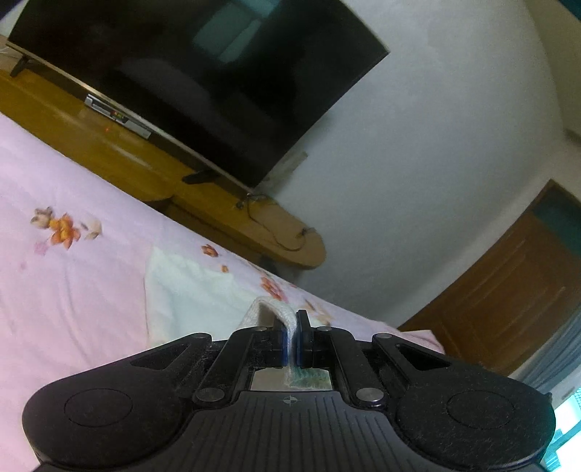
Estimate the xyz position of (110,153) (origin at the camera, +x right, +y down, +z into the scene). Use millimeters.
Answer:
(-490, -259, 591)

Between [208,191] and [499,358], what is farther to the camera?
[499,358]

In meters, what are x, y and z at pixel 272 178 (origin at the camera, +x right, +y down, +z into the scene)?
(-0.071, -0.272, 1.045)

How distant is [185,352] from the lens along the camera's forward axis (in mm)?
80

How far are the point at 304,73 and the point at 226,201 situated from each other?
0.48 metres

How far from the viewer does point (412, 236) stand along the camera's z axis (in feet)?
4.90

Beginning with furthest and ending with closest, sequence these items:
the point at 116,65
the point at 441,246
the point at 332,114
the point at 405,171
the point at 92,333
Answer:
the point at 441,246
the point at 405,171
the point at 332,114
the point at 116,65
the point at 92,333

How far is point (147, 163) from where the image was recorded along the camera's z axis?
679mm

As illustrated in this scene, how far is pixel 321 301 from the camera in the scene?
2.104 ft

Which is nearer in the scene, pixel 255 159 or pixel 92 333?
pixel 92 333

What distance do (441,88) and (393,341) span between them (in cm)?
138.5

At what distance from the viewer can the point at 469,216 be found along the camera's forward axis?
4.955 ft

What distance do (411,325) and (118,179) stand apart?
2.07 metres

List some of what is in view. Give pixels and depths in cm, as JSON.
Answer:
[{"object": "pale garment", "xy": [189, 291], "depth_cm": 34.8}, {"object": "pink floral bedsheet", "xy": [73, 291], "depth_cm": 20.9}]

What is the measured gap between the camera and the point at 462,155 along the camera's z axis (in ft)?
4.04

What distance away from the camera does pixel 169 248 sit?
14.93 inches

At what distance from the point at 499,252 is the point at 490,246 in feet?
0.32

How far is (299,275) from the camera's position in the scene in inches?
58.77
